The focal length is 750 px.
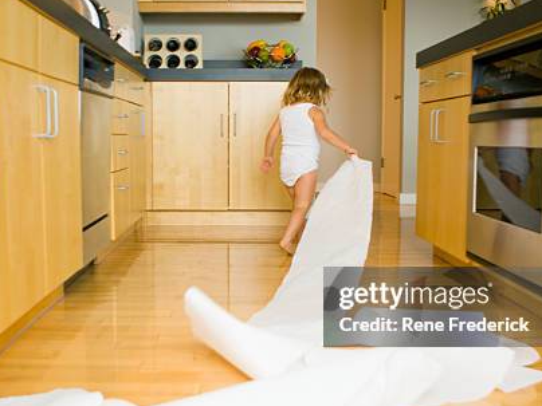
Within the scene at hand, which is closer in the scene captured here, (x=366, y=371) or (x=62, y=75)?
(x=366, y=371)

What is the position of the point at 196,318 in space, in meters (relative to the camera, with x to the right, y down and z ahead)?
(-0.21, 0.32, 2.05)

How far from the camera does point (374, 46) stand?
7.91 m

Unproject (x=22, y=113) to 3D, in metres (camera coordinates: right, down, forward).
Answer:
(-0.68, -0.25, 2.02)

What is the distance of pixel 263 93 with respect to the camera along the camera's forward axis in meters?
5.02

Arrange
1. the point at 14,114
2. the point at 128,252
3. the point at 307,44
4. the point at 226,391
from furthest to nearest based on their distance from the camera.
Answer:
the point at 307,44, the point at 128,252, the point at 14,114, the point at 226,391

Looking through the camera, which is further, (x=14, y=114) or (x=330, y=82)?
(x=330, y=82)

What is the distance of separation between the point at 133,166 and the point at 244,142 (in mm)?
1020

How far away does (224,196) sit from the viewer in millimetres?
5038

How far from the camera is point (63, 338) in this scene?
222 centimetres

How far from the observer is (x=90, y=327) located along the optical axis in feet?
7.75

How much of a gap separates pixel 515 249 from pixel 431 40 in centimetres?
444

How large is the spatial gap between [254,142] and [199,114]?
41 centimetres

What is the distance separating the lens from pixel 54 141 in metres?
2.39

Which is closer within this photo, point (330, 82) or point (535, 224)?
point (535, 224)

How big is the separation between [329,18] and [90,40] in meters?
5.32

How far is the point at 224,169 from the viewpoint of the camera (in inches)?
198

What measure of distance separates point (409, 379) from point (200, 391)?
1.61 feet

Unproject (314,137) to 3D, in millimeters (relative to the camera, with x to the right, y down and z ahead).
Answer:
(245, -371, 4223)

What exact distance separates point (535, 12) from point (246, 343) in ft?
4.58

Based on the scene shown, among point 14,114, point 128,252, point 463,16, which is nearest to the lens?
point 14,114

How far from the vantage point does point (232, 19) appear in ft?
18.3

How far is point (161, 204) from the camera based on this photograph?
503cm
